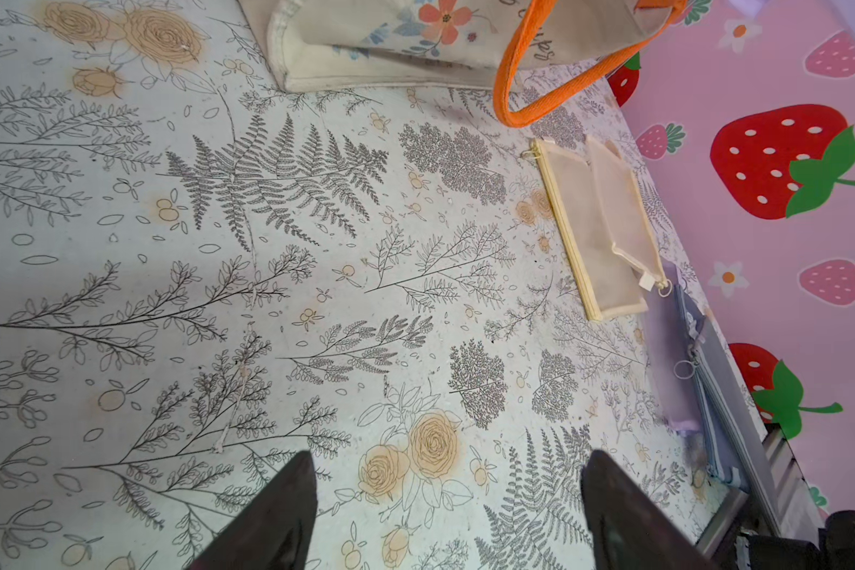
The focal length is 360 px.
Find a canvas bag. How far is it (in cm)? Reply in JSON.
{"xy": [376, 3], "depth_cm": 25.5}
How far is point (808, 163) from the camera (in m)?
0.562
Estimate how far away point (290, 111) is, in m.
0.279
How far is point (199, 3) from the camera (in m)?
0.268
